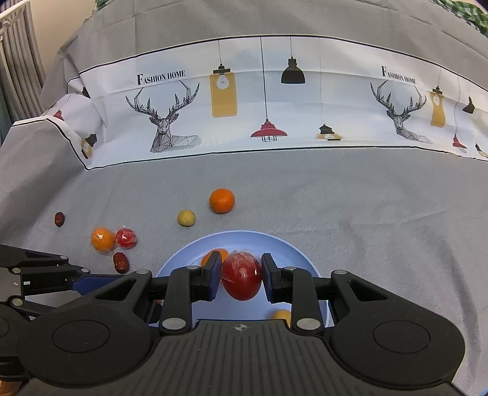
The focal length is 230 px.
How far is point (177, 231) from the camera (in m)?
0.338
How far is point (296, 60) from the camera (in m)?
0.448
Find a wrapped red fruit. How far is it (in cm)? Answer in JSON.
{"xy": [242, 279], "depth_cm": 12.4}
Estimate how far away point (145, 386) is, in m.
0.033
